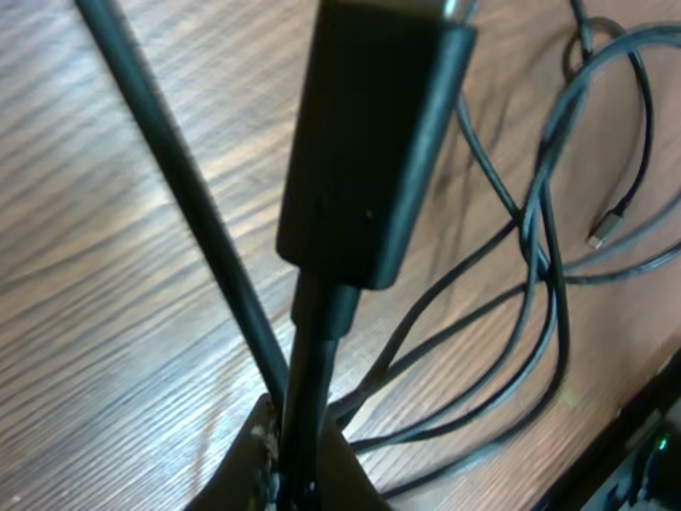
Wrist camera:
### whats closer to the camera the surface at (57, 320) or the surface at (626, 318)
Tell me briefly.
The surface at (57, 320) is nearer.

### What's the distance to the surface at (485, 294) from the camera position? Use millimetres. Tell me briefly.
317 mm, roughly.

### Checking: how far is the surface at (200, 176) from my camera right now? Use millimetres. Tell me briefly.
It's 212 mm away.

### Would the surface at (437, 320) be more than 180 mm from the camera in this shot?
Yes.

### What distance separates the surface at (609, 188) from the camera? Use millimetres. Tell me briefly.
361 mm from the camera.

